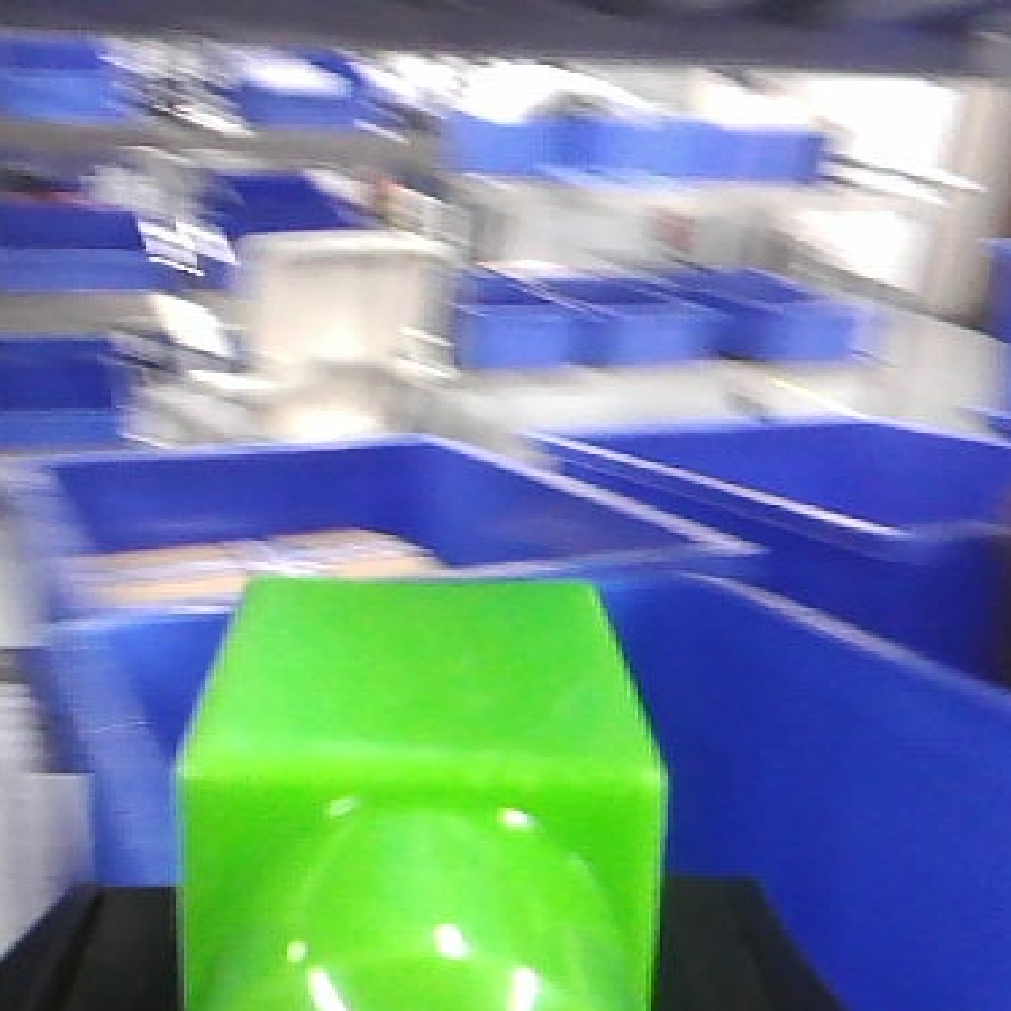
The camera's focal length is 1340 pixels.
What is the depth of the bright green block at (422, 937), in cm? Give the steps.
Real size ≈ 3.3 cm
Opposite edges: (181, 935), (657, 939)
Size in pixels = sqrt((657 - 181)^2 + (939 - 935)^2) = 476 px
Depth = focal length * real size / size in pixels = 1340 * 3.3 / 476 = 9.3 cm
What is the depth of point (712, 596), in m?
0.657
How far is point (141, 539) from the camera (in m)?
1.063
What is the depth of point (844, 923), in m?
0.567
